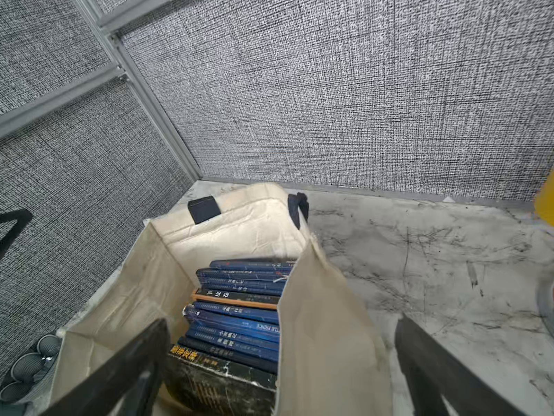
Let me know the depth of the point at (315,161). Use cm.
I'd estimate 58.8 centimetres.

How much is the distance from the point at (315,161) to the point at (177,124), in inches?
Approximately 18.2 inches.

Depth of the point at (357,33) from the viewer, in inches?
Depth: 14.3 inches.

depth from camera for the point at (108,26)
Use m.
The depth is 0.550 metres.

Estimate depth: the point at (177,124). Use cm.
About 74.5 centimetres.

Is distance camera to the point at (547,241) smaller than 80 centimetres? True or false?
True.

